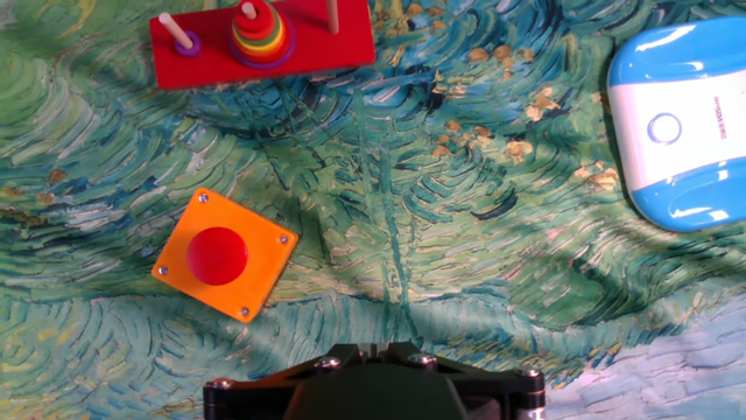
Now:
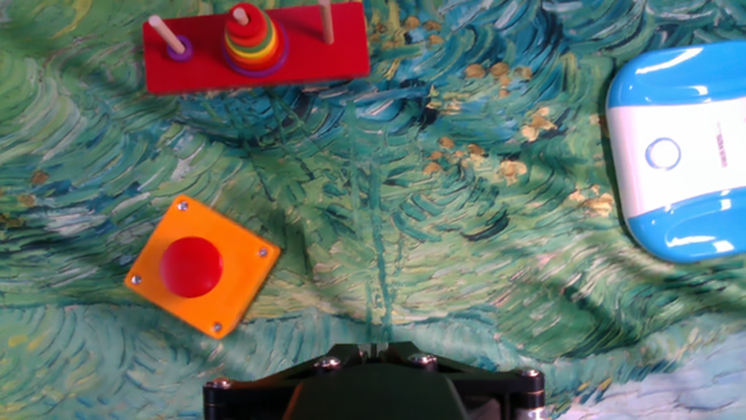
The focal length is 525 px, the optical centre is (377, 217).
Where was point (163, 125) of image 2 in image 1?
[176, 120]
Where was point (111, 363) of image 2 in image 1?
[139, 351]
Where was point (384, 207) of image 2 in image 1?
[395, 190]
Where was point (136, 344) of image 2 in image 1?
[163, 332]
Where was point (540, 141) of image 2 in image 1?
[544, 121]
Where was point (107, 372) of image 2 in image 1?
[137, 360]
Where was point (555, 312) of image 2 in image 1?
[565, 283]
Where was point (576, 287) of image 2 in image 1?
[584, 259]
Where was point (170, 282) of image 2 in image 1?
[197, 272]
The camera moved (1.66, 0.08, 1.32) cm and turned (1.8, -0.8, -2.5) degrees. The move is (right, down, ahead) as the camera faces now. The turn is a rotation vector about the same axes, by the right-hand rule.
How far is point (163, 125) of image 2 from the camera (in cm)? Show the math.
Match in image 1: (176, 120)
Lens distortion: small
Without the rotation = (176, 120) rotated by (-1.8, 0.8, 2.5) degrees = (189, 129)
Shift in x = 189 − 163 = 26 px
Pixels from centre = 189 − 377 = -188 px
Depth = (focal length × move right − pixels from centre × move ahead) ÷ shift = (525 × 1.66 − (-188) × 1.32) ÷ 26 = (871.5 − (-248.16)) ÷ 26 = 1119.66 ÷ 26 = 43.1 cm
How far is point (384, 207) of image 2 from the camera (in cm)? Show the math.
Match in image 1: (395, 190)
Lens distortion: small
Without the rotation = (395, 190) rotated by (-1.8, 0.8, 2.5) degrees = (403, 207)
Shift in x = 403 − 384 = 19 px
Pixels from centre = 403 − 377 = 26 px
Depth = (focal length × move right − pixels from centre × move ahead) ÷ shift = (525 × 1.66 − 26 × 1.32) ÷ 19 = (871.5 − 34.32) ÷ 19 = 837.18 ÷ 19 = 44.1 cm
